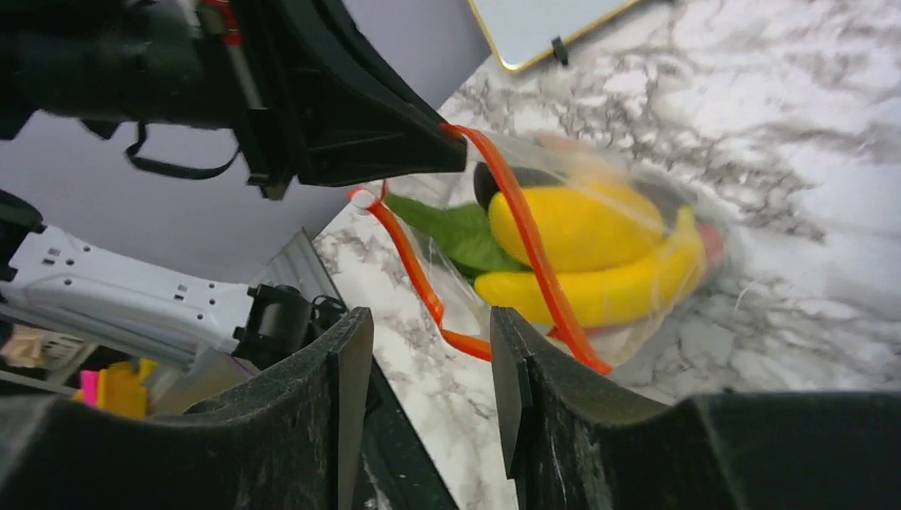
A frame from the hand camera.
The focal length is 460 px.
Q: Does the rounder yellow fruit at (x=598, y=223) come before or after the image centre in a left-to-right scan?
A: After.
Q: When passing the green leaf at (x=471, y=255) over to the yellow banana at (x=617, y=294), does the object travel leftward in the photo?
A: No.
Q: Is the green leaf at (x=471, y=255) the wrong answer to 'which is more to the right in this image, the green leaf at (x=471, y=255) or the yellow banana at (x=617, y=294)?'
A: Yes.
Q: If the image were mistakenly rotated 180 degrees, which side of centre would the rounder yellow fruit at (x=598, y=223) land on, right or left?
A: Left.
